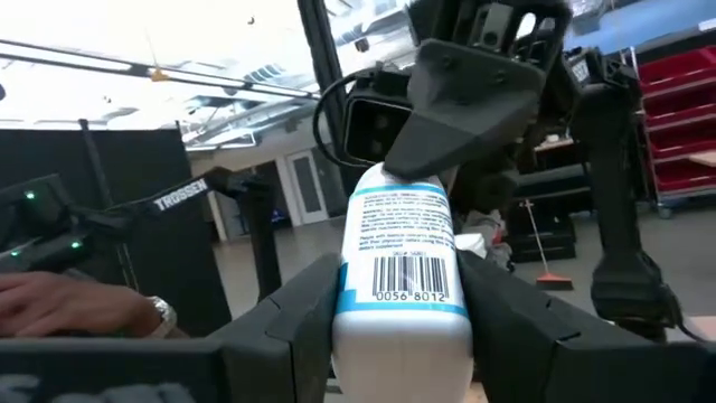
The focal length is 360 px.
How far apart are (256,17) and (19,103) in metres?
2.511

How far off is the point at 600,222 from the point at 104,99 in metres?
4.924

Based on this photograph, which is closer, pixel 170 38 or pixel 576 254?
pixel 576 254

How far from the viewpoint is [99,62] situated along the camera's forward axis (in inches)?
142.90

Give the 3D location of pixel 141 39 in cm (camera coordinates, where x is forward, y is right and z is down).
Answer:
(365.6, -222.8, -166.9)

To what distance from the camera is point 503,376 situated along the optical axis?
0.245ft

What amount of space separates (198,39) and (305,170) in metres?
2.090

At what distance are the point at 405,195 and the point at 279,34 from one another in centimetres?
466.0

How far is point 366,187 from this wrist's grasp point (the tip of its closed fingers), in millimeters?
27

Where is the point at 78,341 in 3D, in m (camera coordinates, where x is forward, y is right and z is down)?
(0.035, -0.027, 0.013)

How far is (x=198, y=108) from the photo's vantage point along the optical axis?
4.912 m

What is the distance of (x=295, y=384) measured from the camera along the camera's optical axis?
0.062 m

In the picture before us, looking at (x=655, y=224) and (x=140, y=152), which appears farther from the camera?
(x=655, y=224)

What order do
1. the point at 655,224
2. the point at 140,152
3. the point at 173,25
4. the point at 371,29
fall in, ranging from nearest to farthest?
1. the point at 140,152
2. the point at 655,224
3. the point at 173,25
4. the point at 371,29

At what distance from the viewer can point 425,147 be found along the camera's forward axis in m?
0.127

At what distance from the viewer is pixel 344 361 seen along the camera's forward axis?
8.5 centimetres

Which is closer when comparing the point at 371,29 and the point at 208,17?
the point at 208,17

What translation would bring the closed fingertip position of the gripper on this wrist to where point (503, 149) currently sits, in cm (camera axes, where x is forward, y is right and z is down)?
(8.6, 6.8, -4.8)

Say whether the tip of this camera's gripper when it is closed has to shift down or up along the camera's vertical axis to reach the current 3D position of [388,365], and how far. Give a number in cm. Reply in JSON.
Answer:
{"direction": "down", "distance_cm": 1.9}

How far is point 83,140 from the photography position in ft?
6.028

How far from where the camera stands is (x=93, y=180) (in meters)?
1.832

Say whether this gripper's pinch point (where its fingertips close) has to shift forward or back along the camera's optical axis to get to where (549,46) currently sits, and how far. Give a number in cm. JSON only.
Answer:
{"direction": "forward", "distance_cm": 4.8}

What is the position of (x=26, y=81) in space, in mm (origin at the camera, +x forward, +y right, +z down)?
(3392, -3158, -1155)

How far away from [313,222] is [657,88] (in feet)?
13.630

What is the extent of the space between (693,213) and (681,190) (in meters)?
0.225

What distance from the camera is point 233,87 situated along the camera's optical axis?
4.685m

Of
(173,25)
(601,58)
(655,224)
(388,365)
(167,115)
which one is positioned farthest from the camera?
(167,115)
